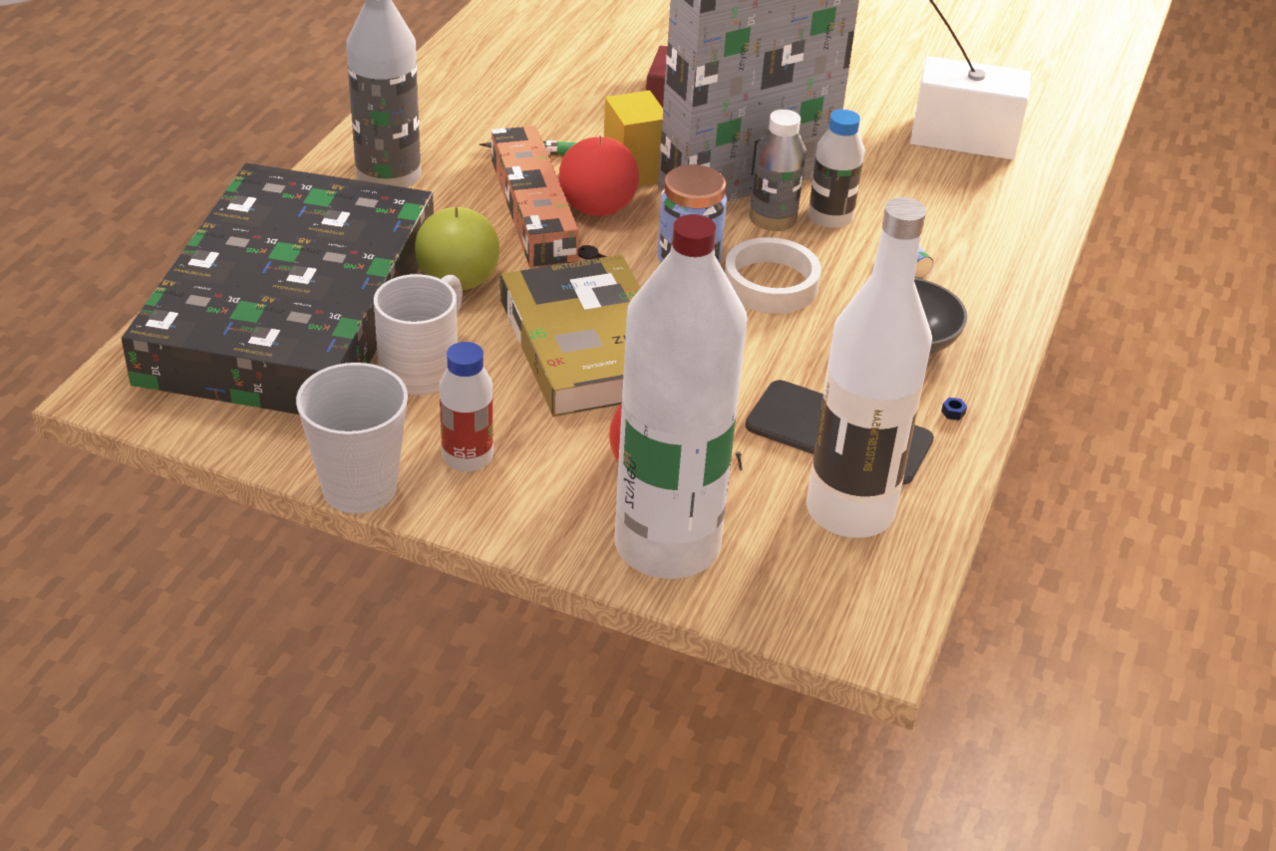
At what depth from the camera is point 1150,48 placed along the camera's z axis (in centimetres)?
206.1

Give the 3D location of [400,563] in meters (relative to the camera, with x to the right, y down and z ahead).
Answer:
(-0.336, 0.195, 2.372)

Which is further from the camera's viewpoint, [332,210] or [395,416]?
[332,210]

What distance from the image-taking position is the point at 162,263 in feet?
9.437

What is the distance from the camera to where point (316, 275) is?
153.6cm

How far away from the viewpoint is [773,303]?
1611mm

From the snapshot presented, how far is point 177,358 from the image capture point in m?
1.458

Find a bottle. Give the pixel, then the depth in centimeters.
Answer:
(679,409), 122.9 centimeters

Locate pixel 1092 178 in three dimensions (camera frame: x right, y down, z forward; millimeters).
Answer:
(495, -269, 1829)

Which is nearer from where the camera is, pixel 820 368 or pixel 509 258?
pixel 820 368

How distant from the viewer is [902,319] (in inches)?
49.64

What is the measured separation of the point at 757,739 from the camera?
2167 mm

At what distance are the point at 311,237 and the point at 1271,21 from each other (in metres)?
2.872

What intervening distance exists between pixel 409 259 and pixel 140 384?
280 mm

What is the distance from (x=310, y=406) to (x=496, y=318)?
0.277 meters

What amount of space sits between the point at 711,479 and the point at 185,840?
1044 millimetres

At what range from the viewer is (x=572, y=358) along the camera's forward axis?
1503 millimetres

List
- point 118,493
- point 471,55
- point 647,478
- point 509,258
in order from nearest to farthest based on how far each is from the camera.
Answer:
1. point 647,478
2. point 509,258
3. point 471,55
4. point 118,493
